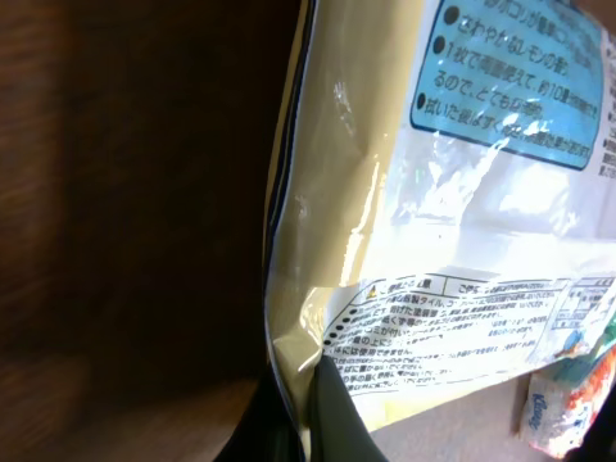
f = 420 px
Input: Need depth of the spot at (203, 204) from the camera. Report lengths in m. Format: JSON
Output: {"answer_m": 0.078}
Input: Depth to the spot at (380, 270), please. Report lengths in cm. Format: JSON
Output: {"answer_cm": 10.0}
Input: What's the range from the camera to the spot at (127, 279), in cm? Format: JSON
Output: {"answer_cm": 7.2}
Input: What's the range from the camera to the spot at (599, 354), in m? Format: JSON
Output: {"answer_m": 0.238}
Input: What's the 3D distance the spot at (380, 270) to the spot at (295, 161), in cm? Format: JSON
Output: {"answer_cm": 3.6}
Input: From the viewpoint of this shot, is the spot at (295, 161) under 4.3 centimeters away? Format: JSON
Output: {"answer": false}
